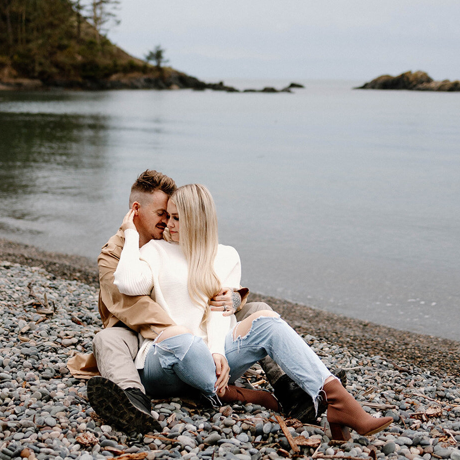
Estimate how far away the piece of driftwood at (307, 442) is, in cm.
389.5
